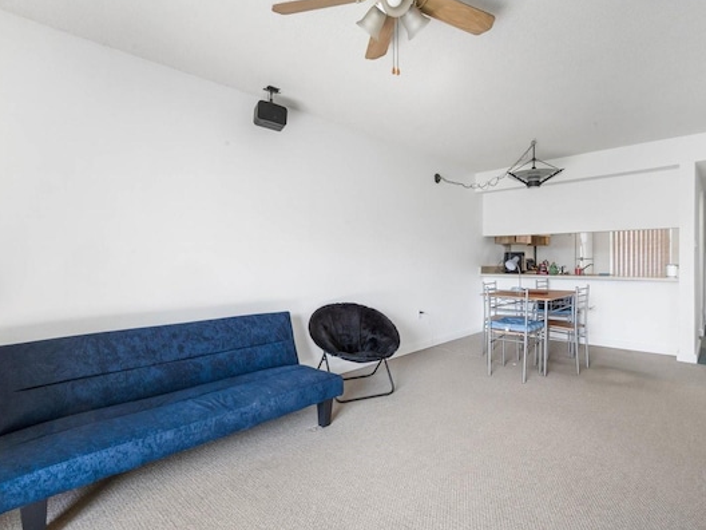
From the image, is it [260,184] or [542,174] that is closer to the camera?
[260,184]

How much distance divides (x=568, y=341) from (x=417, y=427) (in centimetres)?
299

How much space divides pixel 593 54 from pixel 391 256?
2611 millimetres

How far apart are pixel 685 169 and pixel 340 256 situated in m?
3.92

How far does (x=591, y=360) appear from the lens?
4229 mm

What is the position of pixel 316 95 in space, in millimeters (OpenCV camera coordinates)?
(-308, -1439, 3264)

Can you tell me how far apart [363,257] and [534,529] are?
2878 millimetres

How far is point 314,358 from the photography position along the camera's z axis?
12.0ft

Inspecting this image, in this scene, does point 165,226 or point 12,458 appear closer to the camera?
point 12,458

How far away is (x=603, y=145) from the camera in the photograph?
14.4ft

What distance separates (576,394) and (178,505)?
311cm

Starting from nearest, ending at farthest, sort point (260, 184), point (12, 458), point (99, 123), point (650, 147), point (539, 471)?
point (12, 458) → point (539, 471) → point (99, 123) → point (260, 184) → point (650, 147)

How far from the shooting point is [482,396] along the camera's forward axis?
3219 millimetres

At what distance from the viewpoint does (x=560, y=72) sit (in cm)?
275

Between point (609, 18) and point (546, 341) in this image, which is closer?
point (609, 18)

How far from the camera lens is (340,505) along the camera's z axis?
184cm

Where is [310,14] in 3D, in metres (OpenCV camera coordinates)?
(-0.24, -1.43, 2.20)

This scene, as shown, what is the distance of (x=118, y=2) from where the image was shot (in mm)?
2150

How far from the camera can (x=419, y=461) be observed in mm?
2226

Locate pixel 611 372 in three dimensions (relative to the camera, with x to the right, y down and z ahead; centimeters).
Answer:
(266, 110, 377)

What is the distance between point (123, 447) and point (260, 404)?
0.70 m

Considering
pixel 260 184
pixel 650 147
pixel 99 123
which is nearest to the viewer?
pixel 99 123

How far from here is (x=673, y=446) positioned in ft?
7.56
